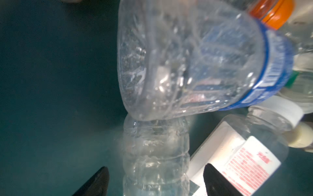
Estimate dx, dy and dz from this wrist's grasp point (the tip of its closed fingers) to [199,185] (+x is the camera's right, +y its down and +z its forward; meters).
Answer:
(0.053, 0.037, 0.033)

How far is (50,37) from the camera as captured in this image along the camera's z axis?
11.0 cm

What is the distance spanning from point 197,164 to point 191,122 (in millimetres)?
47

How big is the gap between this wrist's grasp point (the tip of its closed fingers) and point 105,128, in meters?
0.076

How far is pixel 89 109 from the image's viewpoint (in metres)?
0.128

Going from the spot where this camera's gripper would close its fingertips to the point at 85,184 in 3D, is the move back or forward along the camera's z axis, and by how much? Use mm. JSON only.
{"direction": "back", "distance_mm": 23}

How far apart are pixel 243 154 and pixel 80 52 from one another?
0.196 meters

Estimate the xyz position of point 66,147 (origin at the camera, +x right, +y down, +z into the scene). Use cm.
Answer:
(-10.9, 4.9, 13.5)

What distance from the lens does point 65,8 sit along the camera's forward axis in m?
0.106

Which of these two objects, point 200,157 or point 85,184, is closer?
point 85,184

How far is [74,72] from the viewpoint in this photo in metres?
0.118

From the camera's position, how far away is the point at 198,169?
0.126 m

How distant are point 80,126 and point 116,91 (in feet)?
0.194

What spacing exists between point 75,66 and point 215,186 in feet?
0.525

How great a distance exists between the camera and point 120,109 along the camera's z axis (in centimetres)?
13.2

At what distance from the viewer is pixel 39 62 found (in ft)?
0.371

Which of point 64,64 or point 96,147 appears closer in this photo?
point 64,64

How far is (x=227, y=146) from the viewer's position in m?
0.114

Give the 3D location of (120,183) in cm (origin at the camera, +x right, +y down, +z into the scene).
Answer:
(-4.7, 10.4, 15.5)

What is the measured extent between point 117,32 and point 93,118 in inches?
3.74

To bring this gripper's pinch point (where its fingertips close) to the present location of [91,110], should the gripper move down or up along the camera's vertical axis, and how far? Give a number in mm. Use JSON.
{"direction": "up", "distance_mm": 45}

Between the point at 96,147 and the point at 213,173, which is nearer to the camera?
the point at 213,173

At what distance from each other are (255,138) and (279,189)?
17.3 cm

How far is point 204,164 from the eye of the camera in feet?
0.400

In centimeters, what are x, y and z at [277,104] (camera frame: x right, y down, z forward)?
(12.2, -0.1, 10.8)
